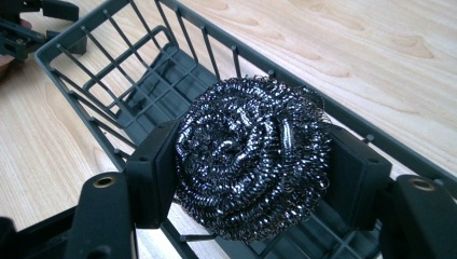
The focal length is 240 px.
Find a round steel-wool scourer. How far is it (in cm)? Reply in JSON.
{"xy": [252, 142], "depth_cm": 7.9}
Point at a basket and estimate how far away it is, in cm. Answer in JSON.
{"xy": [150, 73], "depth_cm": 21.8}
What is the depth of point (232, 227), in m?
0.078
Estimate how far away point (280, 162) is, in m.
0.077
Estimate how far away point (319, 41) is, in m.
0.244
